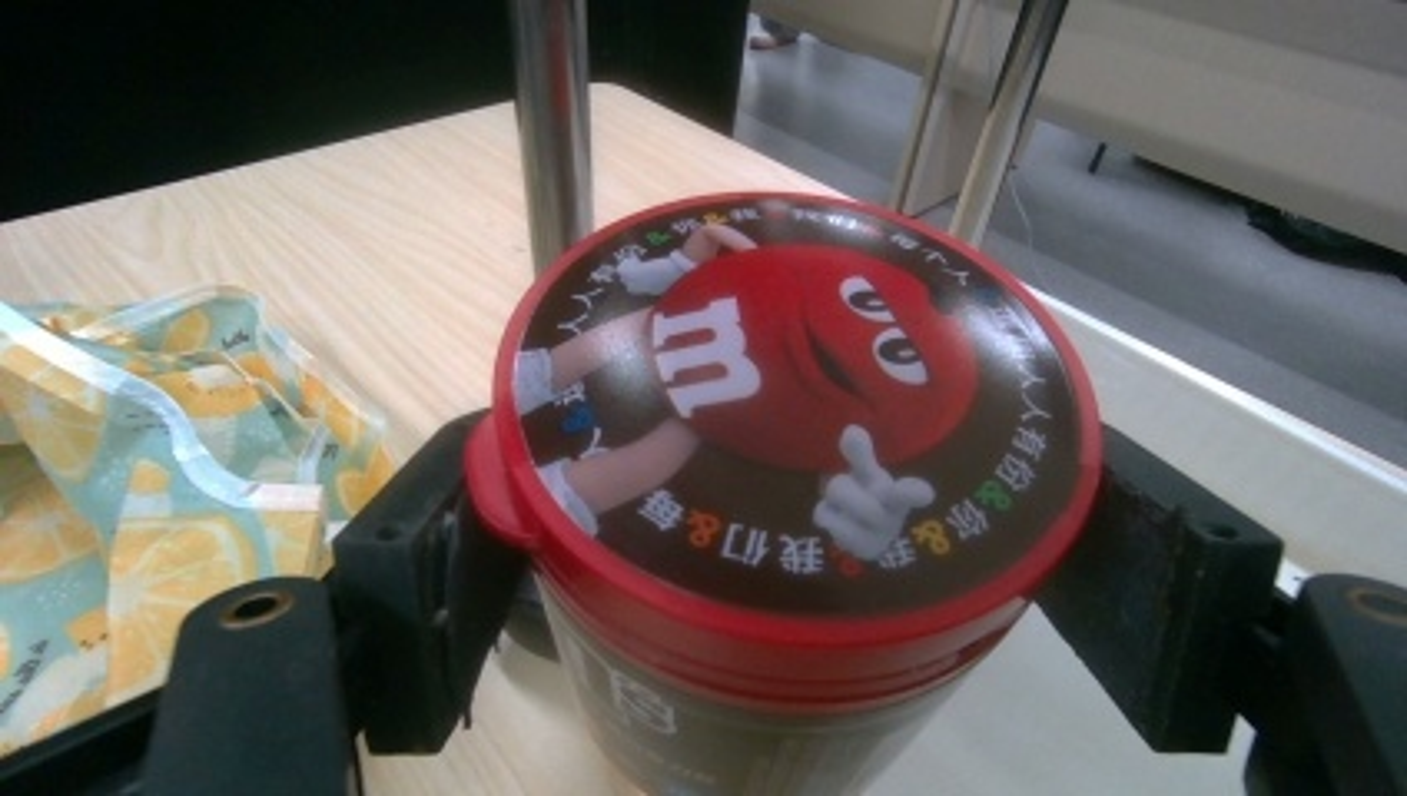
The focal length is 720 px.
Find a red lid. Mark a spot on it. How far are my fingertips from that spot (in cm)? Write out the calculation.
Where the fingertips would meet: at (759, 440), depth ≈ 11.2 cm
Red lid: at (784, 452), depth ≈ 7.1 cm
Ahead = object depth - fingertip depth = 7.1 - 11.2 = -4.1 cm
Right of the fingertips ≈ -0.1 cm
Down from the fingertips ≈ -0.1 cm
Straight-line distance = √(ahead² + right² + down²) = √((-4.1)² + (-0.1)² + (-0.1)²) = 4.1 cm
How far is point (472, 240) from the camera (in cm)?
40.9
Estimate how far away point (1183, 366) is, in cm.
24.5
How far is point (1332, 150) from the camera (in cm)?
121.6
